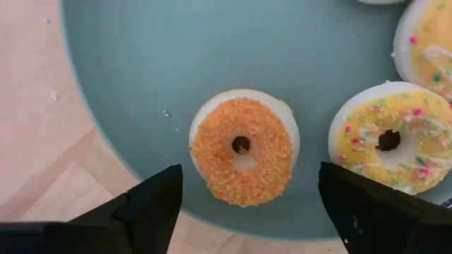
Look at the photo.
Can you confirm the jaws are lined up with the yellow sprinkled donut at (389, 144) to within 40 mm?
no
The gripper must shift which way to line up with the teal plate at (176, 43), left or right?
left
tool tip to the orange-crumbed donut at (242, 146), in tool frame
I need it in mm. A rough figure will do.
left: 3 mm; up: 7 mm; forward: 10 mm
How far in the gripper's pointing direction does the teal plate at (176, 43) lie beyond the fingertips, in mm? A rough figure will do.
31 mm
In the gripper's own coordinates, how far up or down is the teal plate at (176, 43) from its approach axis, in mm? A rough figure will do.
up: 57 mm
